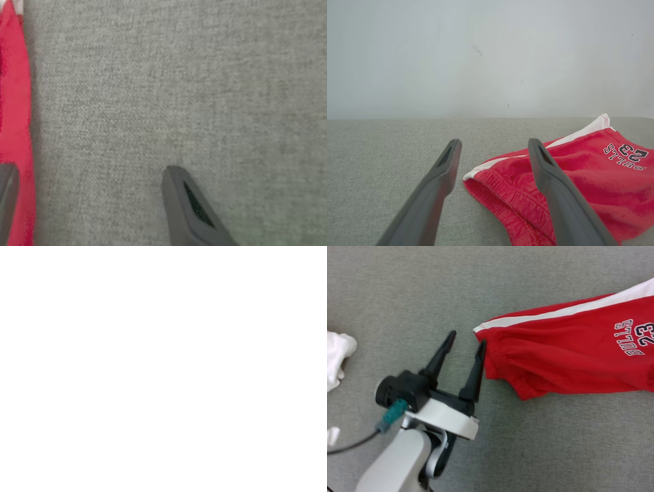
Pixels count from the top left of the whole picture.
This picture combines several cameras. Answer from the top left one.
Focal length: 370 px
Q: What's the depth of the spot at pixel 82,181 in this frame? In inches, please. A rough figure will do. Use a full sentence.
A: From where the picture was taken, the spot at pixel 82,181 is about 5 inches away.
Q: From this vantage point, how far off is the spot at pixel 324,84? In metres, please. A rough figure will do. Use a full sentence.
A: From where the picture was taken, the spot at pixel 324,84 is about 0.13 metres away.
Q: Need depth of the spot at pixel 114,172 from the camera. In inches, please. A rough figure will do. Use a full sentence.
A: The distance from the camera to the spot at pixel 114,172 is 5 inches.
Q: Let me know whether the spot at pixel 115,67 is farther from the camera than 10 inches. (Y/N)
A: N
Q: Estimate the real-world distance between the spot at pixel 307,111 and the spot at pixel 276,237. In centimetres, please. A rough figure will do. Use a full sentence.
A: As the crow flies, the spot at pixel 307,111 to the spot at pixel 276,237 is 4 centimetres.
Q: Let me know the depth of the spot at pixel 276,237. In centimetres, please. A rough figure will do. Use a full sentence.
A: From the viewpoint of this photo, the spot at pixel 276,237 is 12 centimetres away.
